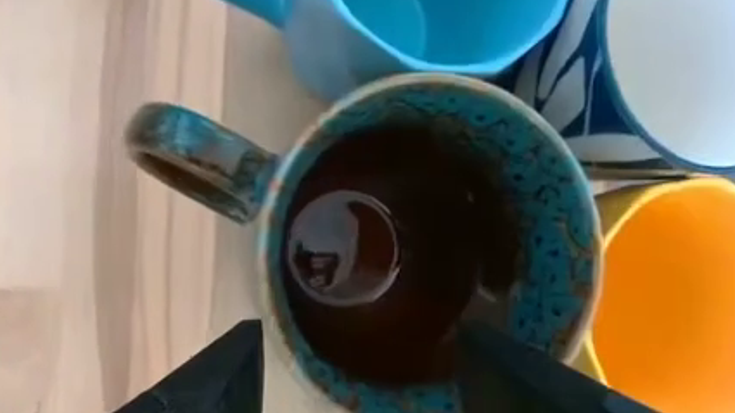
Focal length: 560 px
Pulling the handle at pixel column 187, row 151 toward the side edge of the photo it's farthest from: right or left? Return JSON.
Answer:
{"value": "right"}
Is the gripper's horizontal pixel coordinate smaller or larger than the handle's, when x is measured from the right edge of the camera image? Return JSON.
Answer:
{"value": "smaller"}
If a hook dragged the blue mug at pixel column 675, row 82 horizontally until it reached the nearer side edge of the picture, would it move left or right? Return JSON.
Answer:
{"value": "right"}
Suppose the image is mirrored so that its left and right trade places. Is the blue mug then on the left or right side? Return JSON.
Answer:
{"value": "left"}
